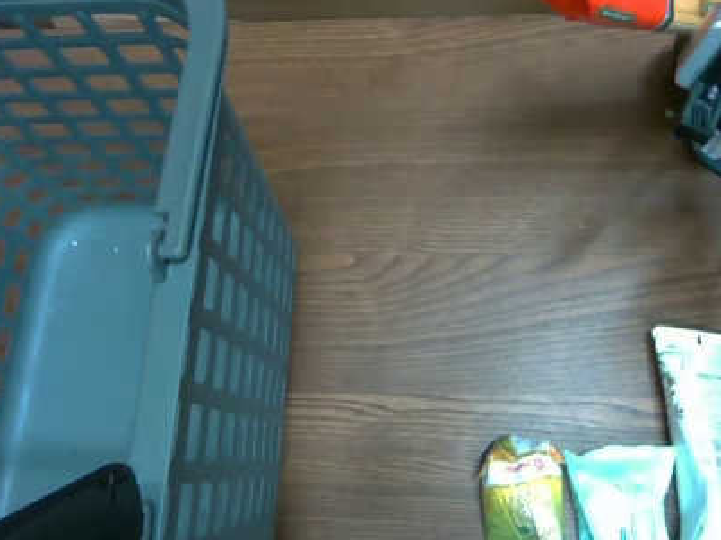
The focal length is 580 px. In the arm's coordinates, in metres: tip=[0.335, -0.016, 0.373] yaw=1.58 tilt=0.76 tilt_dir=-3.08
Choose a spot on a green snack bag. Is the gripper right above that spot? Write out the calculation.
Green snack bag: at (521, 472)
Spot straight below the gripper: (460, 478)
Error right in the picture ≈ 0.044 m
Error up in the picture ≈ 0.006 m
Picture right, in the arm's axes = (cos(yaw), sin(yaw)) = (cos(1.58), sin(1.58)) = (-0.009, 1.000)
Picture up, in the arm's axes = (-sin(yaw), cos(yaw)) = (-1.000, -0.009)
Move = error right × picture right + error up × picture up = 0.044 × (-0.009, 1.000) + 0.006 × (-1.000, -0.009) = (-0.006, 0.044) m
Goal = tip + move = (0.335, -0.016) + (-0.006, 0.044) = (0.329, 0.028) m
Length of the move = √((-0.006)² + 0.044²) = 0.044 m
Lined up (within 0.02 m)? 0.044 ≥ 0.02, so no
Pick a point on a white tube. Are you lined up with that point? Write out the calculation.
White tube: at (700, 356)
Spot straight below the gripper: (460, 478)
Error right in the picture ≈ 0.188 m
Error up in the picture ≈ 0.092 m
Picture right, in the arm's axes = (cos(yaw), sin(yaw)) = (cos(1.58), sin(1.58)) = (-0.009, 1.000)
Picture up, in the arm's axes = (-sin(yaw), cos(yaw)) = (-1.000, -0.009)
Move = error right × picture right + error up × picture up = 0.188 × (-0.009, 1.000) + 0.092 × (-1.000, -0.009) = (-0.094, 0.187) m
Goal = tip + move = (0.335, -0.016) + (-0.094, 0.187) = (0.241, 0.171) m
Length of the move = √((-0.094)² + 0.187²) = 0.209 m
Lined up (within 0.02 m)? 0.209 ≥ 0.02, so no
